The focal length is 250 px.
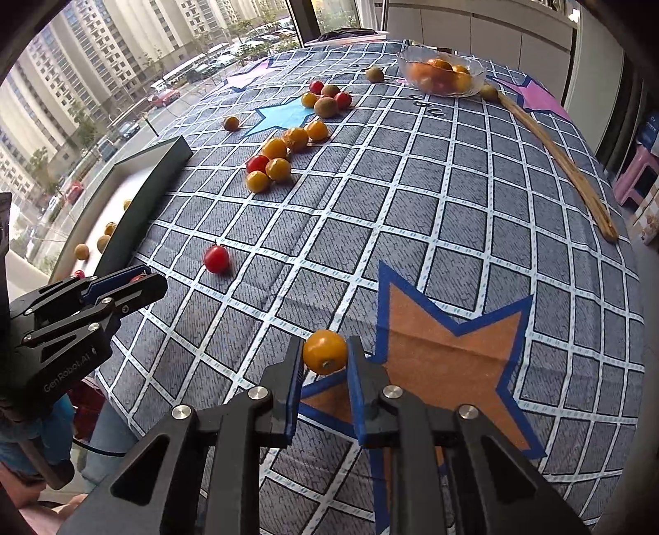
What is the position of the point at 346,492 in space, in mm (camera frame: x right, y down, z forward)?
(12, 112, 100)

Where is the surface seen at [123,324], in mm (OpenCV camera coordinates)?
(-190, 41, 185)

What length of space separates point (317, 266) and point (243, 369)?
3.17 inches

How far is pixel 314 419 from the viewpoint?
0.405 ft

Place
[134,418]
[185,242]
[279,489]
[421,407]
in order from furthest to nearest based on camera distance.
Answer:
[185,242] > [134,418] > [279,489] > [421,407]

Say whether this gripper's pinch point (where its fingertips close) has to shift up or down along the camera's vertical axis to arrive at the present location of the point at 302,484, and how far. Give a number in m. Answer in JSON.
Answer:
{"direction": "down", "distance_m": 0.074}

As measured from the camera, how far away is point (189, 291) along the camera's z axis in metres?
0.181

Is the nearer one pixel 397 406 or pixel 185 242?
pixel 397 406

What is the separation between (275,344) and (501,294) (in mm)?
143

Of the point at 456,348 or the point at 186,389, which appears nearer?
the point at 456,348

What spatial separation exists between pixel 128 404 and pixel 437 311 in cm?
24.4

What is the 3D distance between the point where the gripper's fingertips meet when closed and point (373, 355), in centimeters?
2.7

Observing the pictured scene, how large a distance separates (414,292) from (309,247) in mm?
75

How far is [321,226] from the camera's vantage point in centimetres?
17.7

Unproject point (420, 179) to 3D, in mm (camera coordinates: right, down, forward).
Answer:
(78, -81, 180)

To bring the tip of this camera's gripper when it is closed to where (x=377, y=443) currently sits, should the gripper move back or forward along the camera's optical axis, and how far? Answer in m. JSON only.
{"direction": "back", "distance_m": 0.065}

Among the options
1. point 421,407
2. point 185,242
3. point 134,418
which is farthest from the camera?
point 185,242

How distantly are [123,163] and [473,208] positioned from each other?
51.7 centimetres

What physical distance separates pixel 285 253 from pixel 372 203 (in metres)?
0.073

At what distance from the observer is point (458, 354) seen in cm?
12.2

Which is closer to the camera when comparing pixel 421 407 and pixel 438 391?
pixel 421 407

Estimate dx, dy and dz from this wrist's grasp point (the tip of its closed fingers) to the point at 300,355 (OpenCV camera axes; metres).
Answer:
(-0.011, -0.005, -0.026)

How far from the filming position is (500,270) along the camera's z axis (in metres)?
0.136

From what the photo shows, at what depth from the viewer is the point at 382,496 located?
95 mm

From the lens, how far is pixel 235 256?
7.31 inches

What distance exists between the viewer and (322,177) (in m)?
0.202

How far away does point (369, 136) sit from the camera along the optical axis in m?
0.215
